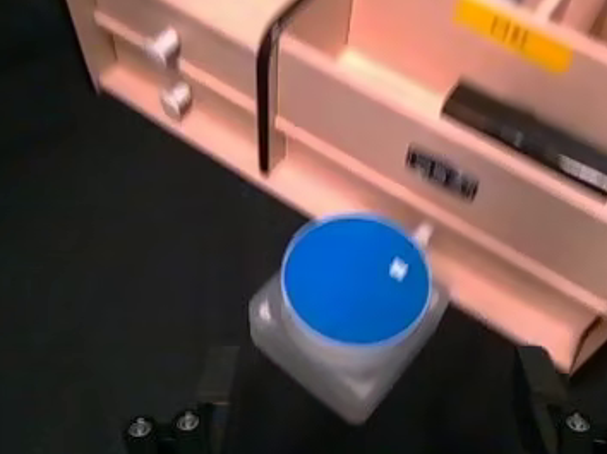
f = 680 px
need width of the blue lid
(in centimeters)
5.2 cm
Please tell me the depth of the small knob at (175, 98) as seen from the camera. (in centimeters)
32.5 cm
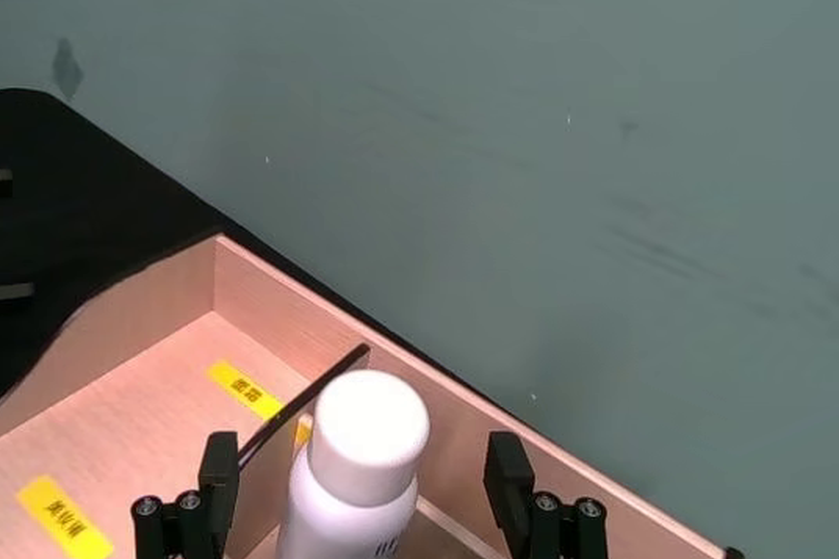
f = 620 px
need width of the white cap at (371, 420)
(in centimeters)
3.2 cm
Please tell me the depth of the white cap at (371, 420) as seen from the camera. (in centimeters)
18.4 cm
